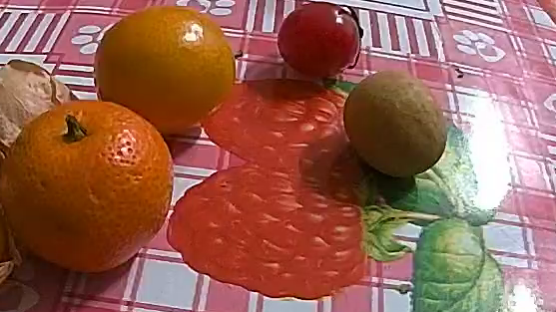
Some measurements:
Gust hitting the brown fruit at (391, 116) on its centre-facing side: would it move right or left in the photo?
right

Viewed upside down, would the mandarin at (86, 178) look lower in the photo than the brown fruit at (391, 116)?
no

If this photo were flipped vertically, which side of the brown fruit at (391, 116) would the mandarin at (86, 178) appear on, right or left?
left

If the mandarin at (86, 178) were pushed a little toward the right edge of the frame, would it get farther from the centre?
no

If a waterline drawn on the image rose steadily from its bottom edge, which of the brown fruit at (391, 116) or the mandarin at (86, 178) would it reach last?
the brown fruit

